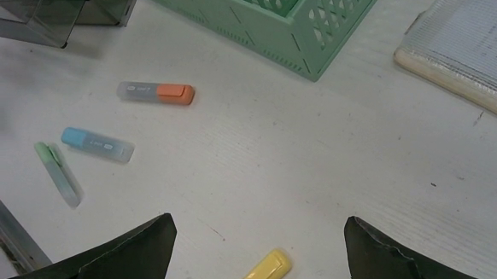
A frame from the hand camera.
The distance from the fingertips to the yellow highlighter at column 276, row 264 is 16 cm.
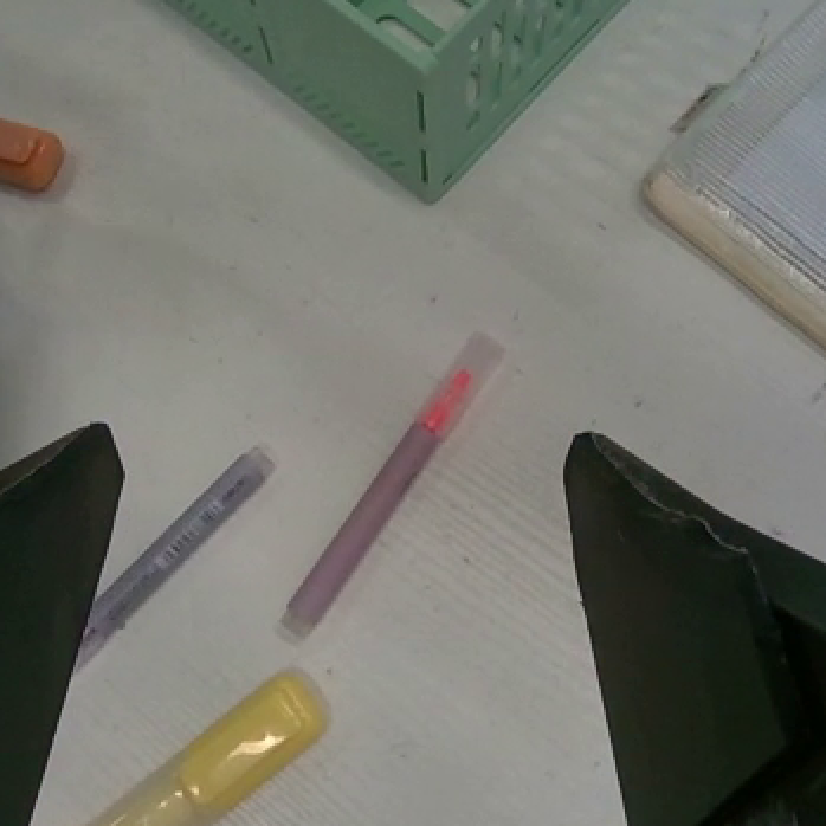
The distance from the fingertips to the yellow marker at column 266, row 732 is 17 cm.
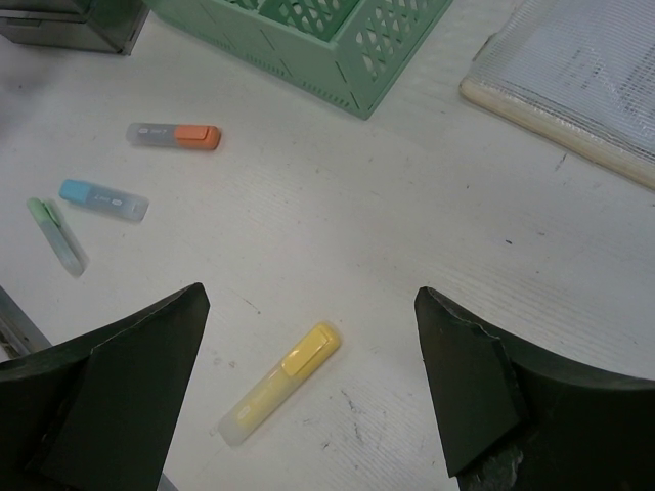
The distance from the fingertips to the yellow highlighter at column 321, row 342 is 16 cm.
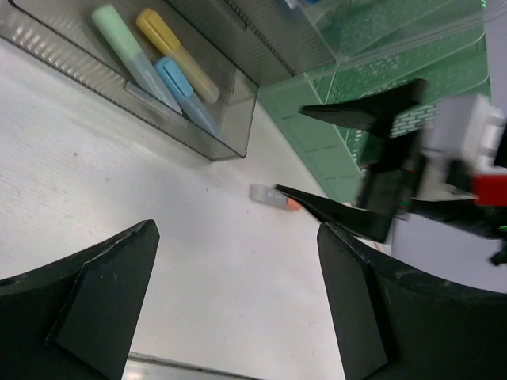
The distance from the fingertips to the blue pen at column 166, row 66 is 24 cm.
